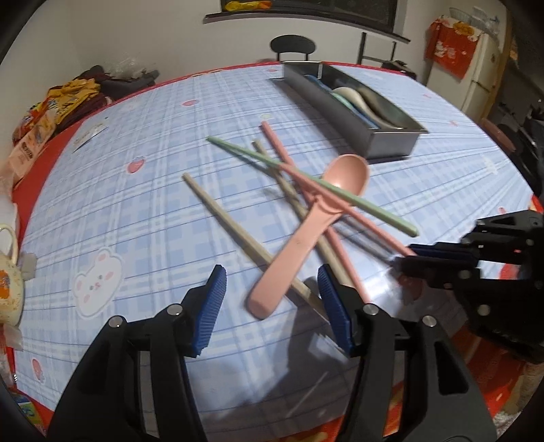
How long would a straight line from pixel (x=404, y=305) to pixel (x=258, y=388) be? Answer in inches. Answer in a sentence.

The 3D distance between pixel (x=404, y=305) and pixel (x=258, y=388) comes to 4.2 inches.

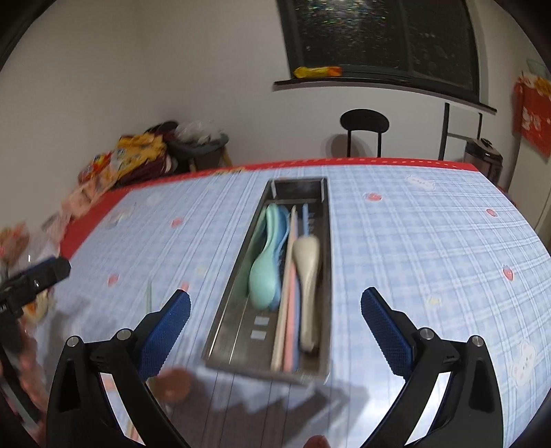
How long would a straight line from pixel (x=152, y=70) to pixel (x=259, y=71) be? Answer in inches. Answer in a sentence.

The 3D distance between pixel (x=152, y=70) and pixel (x=259, y=71) comes to 27.5 inches.

